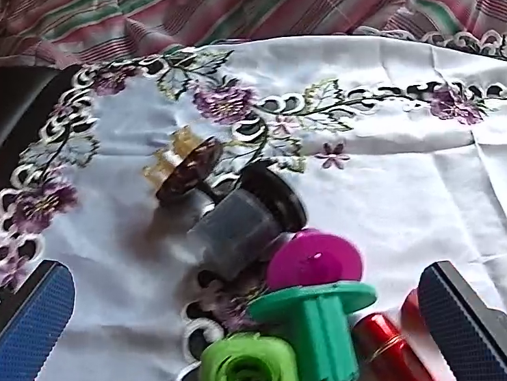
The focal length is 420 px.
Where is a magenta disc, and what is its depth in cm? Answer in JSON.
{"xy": [317, 259], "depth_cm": 24.2}
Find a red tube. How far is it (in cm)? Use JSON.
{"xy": [399, 364], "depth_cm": 19.3}
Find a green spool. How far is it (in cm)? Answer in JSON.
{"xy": [323, 334], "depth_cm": 20.3}
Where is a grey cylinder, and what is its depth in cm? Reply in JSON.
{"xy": [235, 228], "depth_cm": 25.8}
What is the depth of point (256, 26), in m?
0.61
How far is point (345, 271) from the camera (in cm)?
24.1
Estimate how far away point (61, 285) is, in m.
0.10
